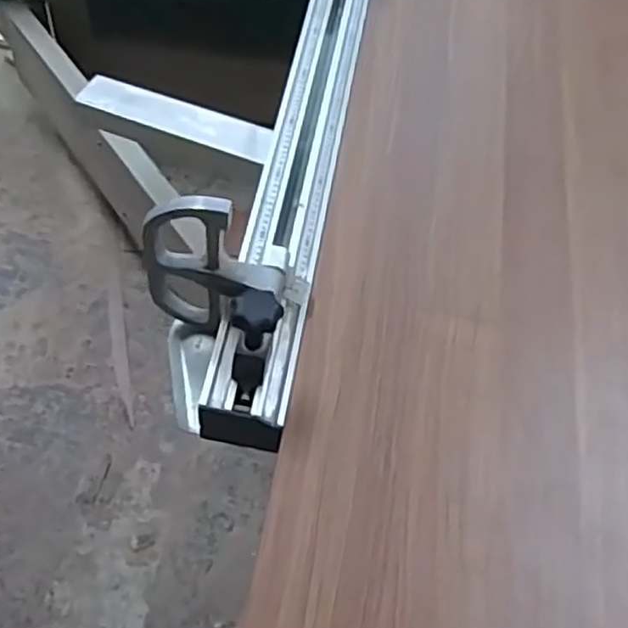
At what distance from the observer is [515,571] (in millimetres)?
598

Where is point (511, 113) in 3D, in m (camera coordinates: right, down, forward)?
(0.243, -0.251, 0.944)

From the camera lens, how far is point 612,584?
60.3cm

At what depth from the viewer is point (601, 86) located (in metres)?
0.996

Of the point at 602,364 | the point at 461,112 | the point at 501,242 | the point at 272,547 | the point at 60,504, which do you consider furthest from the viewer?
the point at 60,504

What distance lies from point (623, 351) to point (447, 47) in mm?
514

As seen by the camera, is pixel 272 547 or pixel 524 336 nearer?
pixel 272 547

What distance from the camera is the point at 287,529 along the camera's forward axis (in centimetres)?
59.5

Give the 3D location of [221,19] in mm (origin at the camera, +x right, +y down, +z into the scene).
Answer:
(-248, -741, 1785)

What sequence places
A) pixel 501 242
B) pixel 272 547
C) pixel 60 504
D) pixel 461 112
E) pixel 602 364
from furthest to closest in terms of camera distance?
pixel 60 504
pixel 461 112
pixel 501 242
pixel 602 364
pixel 272 547

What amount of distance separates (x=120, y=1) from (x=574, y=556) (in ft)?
5.658

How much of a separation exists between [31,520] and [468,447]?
111.8 cm

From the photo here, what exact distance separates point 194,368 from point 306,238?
196 millimetres

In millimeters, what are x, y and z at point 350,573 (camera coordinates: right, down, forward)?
(29, 226, 578)

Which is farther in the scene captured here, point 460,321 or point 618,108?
point 618,108

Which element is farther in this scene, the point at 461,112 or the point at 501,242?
the point at 461,112

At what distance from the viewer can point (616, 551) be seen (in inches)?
24.46

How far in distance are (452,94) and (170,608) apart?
108.5 cm

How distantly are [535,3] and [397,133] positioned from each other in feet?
1.162

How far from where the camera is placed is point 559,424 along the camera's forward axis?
68.5 cm

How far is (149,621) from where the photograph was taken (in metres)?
1.318

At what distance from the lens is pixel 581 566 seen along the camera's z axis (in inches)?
24.01

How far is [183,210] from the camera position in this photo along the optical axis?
0.649 m
